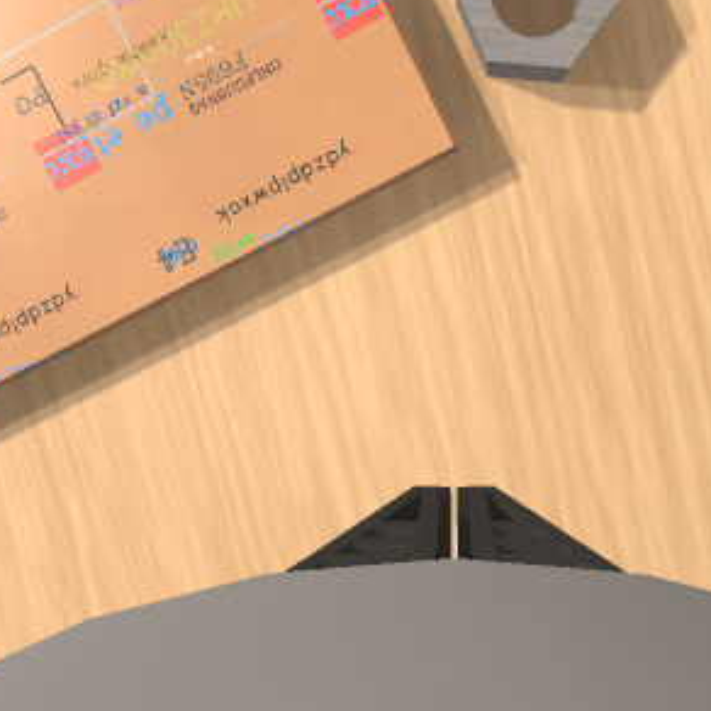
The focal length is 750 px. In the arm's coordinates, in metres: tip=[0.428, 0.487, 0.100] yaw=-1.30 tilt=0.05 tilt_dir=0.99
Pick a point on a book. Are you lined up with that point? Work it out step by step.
Book: at (79, 91)
Spot straight below the gripper: (461, 410)
Gap right in the picture: about -0.089 m
Gap up in the picture: about 0.079 m
Picture right, in the arm's axes = (cos(yaw), sin(yaw)) = (cos(-1.30), sin(-1.30)) = (0.267, -0.964)
Picture up, in the arm's axes = (-sin(yaw), cos(yaw)) = (0.964, 0.267)
Move = gap right * picture right + gap up * picture up = -0.089 * (0.267, -0.964) + 0.079 * (0.964, 0.267) = (0.052, 0.107) m
Target = tip + move = (0.428, 0.487) + (0.052, 0.107) = (0.480, 0.594) m
Length of the move = sqrt(0.052^2 + 0.107^2) = 0.119 m
Lined up (within 0.02 m)? 0.119 >= 0.02, so no
